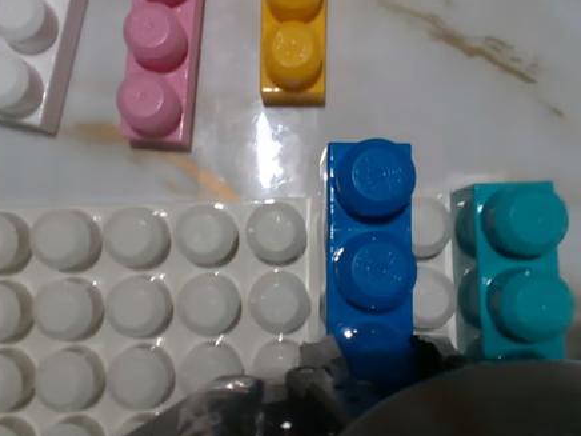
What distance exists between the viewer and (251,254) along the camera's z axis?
28.0cm

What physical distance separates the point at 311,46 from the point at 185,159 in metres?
0.086

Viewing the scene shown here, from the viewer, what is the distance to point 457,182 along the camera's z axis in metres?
0.305

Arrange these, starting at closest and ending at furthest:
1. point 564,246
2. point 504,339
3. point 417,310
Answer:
1. point 504,339
2. point 417,310
3. point 564,246

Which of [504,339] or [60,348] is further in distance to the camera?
[60,348]

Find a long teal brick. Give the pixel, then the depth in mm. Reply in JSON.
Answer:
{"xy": [512, 268], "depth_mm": 241}

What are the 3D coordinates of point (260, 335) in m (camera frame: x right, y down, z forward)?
(-0.014, 0.055, 0.281)

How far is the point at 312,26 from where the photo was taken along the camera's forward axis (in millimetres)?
287

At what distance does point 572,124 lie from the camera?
0.306 metres

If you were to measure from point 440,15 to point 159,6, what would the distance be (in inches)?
5.52

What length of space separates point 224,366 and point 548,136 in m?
0.194

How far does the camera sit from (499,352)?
24.2cm

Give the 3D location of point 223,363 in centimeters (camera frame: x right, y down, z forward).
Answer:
(-3.0, 6.5, 26.8)

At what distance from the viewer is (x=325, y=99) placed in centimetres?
30.6

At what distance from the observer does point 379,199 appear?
196mm

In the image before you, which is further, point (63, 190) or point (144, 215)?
point (63, 190)

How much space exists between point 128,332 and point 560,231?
0.181 m

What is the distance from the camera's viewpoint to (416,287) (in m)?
0.264
